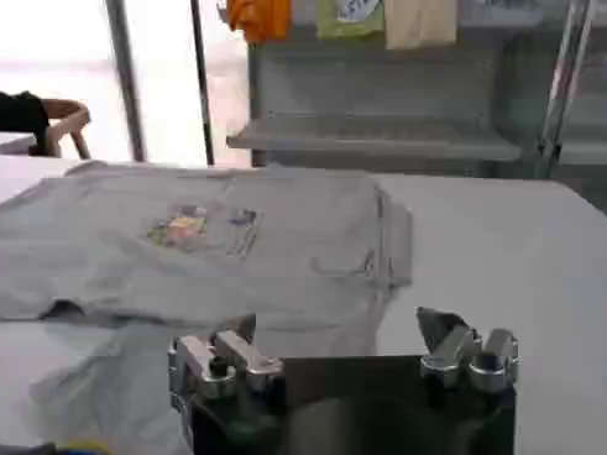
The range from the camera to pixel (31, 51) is 203.6 centimeters.
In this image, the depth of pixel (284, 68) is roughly 157.8 centimeters.
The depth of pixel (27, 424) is 26.3 centimeters.
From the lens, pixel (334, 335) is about 32.8 centimeters away.
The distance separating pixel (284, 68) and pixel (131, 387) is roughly 147.9 centimeters.
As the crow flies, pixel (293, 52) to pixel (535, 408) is 151.7 centimeters.
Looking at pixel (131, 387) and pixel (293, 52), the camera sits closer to pixel (131, 387).
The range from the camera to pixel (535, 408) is 25.7 centimeters.
